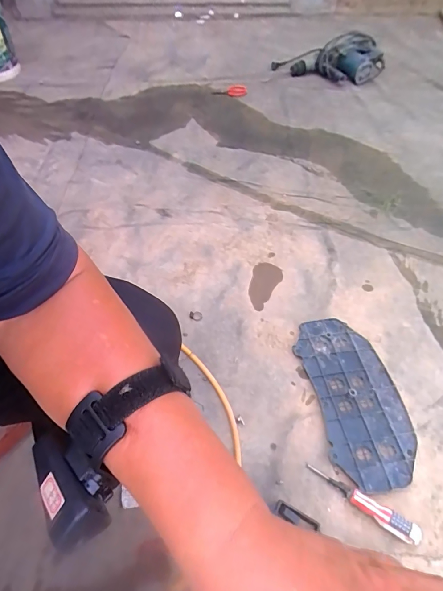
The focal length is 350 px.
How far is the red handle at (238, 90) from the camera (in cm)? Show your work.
Edges: (226, 90), (247, 90)
True size ≈ 8.9 cm
Apparent size = 247 − 226 = 21 px
Distance = focal length × true size / apparent size = 350 × 8.9 / 21 = 148.3 cm
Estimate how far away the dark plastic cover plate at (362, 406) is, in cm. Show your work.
Edges: (328, 319), (389, 492)
True size ≈ 37.3 cm
Apparent size = √((389 − 328)² + (492 − 319)²) = 183 px
Distance = focal length × true size / apparent size = 350 × 37.3 / 183 = 71.3 cm
